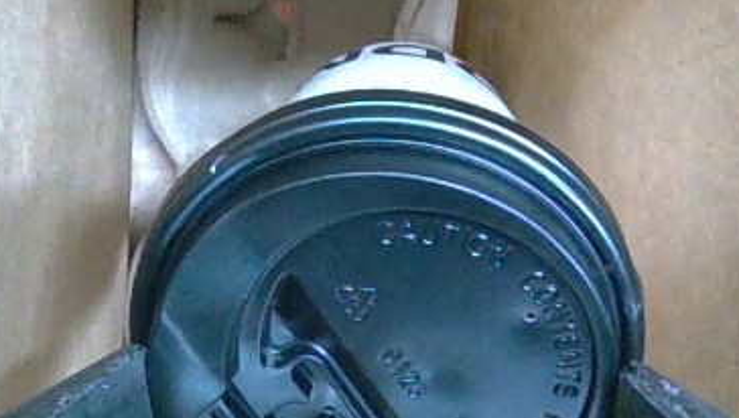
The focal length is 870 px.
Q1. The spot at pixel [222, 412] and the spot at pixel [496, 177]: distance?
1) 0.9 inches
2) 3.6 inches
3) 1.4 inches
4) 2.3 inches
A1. 4

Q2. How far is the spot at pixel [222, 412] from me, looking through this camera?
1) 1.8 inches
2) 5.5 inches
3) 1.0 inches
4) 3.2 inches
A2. 2

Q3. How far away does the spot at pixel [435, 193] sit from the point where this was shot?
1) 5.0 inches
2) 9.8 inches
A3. 1

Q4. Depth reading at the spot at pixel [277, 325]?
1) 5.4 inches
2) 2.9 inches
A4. 1

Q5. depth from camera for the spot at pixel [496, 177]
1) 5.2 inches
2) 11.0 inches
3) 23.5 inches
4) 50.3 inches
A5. 1

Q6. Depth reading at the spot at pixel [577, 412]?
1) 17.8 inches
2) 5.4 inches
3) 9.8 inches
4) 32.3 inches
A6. 2

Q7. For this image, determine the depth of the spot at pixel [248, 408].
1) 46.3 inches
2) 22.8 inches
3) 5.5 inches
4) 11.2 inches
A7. 3

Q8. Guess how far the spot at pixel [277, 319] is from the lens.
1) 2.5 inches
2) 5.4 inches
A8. 2

